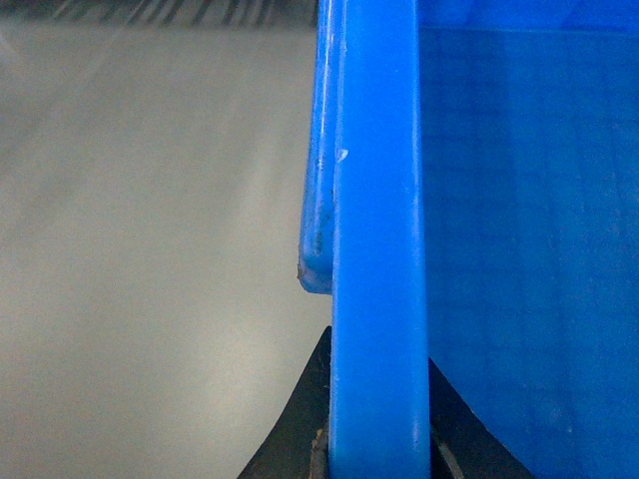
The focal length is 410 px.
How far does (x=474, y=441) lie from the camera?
6.6cm

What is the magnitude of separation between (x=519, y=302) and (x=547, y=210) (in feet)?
0.20

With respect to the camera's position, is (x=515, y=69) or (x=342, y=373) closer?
(x=342, y=373)

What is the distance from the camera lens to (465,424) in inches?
2.74

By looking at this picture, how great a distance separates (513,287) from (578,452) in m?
0.09

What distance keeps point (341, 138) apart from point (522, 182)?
0.20 meters

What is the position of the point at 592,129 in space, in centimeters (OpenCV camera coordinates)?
(16.5, -7.5, 25.1)

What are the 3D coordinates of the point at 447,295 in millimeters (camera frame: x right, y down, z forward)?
(69, 27, 234)

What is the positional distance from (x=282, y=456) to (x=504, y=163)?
0.752 ft

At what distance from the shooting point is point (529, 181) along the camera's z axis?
0.24m

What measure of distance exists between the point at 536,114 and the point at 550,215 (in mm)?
68

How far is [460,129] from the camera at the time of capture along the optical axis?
256mm

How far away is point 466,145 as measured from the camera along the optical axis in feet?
0.83

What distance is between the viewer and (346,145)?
7.2 centimetres

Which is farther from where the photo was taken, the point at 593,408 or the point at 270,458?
the point at 593,408

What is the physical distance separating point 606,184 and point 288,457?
0.27 m

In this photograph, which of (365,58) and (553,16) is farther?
(553,16)

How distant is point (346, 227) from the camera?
0.225 ft

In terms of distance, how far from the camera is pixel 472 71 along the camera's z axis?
10.36 inches

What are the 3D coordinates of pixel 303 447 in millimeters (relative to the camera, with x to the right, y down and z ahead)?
(-4, 33, 66)

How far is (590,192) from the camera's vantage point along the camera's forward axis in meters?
0.24
